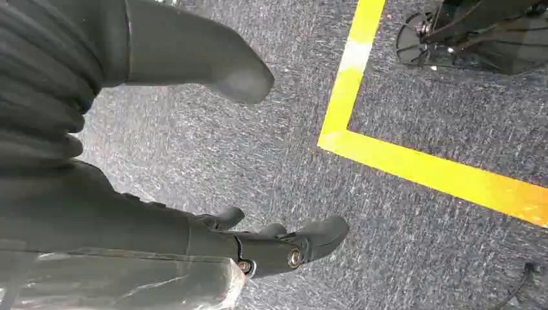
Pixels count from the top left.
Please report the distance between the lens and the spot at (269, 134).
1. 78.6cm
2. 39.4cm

1

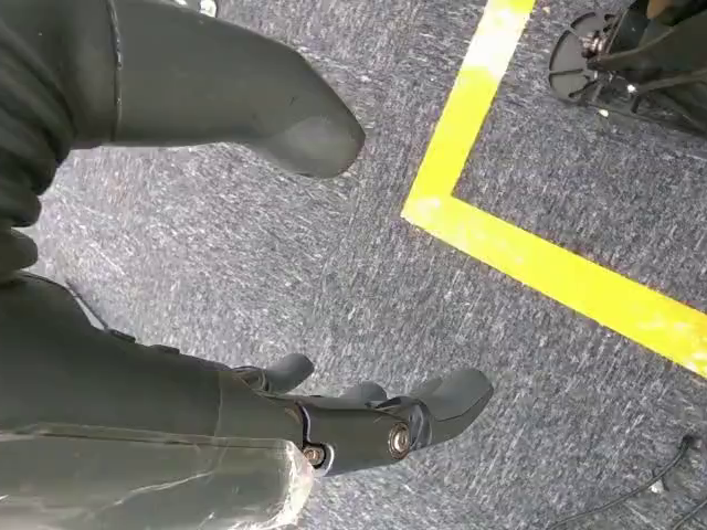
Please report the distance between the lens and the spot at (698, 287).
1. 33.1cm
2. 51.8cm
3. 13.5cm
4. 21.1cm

2

